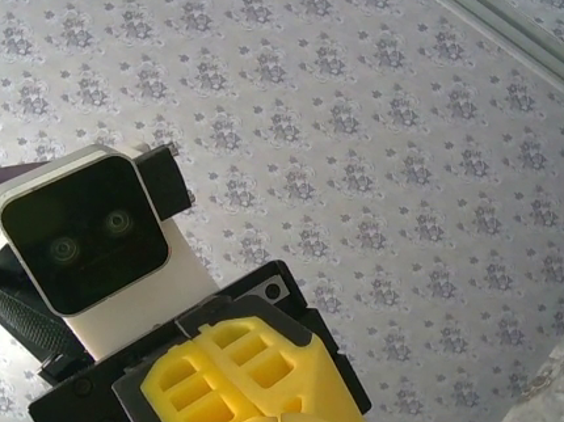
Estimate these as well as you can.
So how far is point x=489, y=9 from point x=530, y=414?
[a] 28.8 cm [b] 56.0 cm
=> b
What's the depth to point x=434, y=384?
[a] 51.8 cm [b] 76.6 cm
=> b
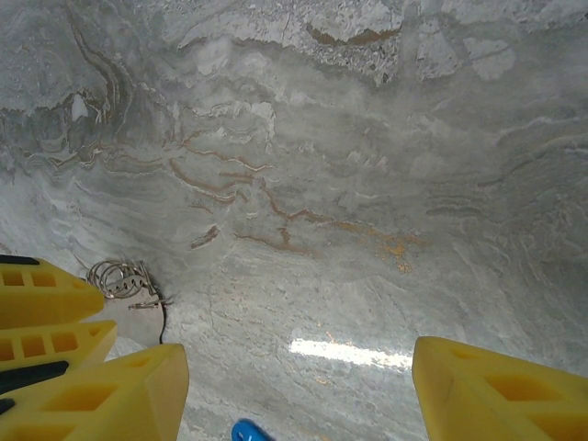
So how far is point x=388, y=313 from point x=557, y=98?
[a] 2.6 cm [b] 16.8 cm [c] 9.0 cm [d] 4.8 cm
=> c
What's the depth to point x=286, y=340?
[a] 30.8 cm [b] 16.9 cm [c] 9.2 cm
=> b
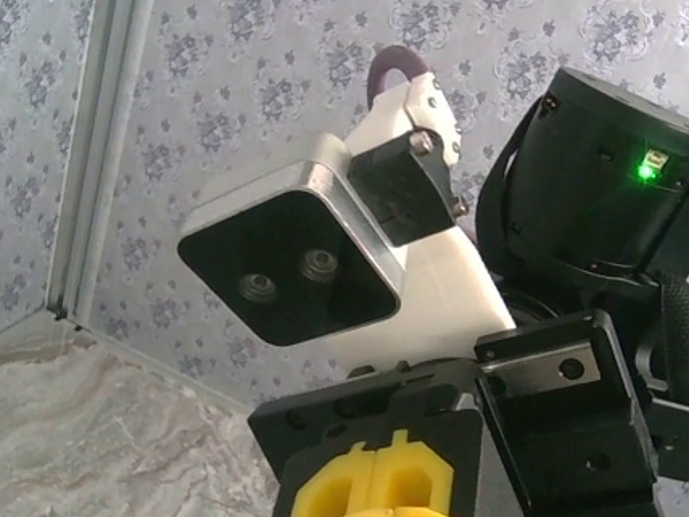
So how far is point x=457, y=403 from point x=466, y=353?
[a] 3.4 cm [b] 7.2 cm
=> a
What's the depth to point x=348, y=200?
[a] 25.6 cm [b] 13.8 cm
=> b
